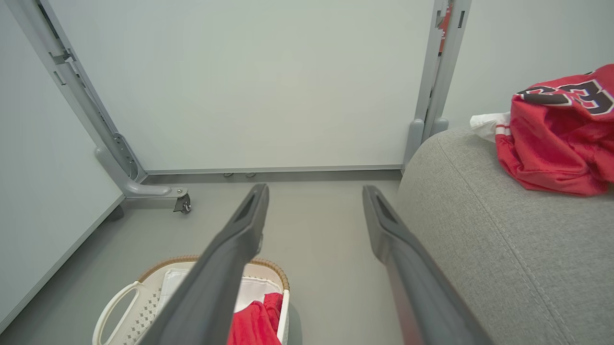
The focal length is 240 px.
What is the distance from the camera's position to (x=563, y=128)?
0.817ft

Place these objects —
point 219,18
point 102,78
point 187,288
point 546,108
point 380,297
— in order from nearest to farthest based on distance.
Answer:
point 187,288 → point 546,108 → point 380,297 → point 219,18 → point 102,78

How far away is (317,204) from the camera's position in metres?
0.77

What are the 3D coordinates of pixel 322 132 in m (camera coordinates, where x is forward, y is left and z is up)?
(0.737, -0.051, 0.121)

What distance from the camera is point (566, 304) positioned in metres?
0.18

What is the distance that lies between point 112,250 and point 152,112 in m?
0.44

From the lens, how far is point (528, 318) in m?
0.19

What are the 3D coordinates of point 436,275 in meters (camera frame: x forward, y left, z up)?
(0.066, -0.037, -0.029)

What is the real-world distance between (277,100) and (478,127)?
503mm

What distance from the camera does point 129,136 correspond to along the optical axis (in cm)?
80.0

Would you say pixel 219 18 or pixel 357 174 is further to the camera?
pixel 357 174

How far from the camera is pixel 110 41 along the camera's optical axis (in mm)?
619

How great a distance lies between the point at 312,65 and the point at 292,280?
55.2 centimetres

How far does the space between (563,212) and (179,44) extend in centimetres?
80.9

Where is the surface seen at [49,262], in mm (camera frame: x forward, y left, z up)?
(550, 637, -225)

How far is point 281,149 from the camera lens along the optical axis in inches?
30.91

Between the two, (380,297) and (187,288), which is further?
(380,297)

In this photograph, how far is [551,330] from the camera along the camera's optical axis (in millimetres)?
178

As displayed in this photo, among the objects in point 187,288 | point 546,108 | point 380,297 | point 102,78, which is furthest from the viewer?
point 102,78

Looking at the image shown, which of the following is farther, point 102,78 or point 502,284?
point 102,78

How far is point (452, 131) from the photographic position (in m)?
0.42

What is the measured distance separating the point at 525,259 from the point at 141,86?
91.3 cm

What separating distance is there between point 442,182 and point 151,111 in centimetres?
82.1
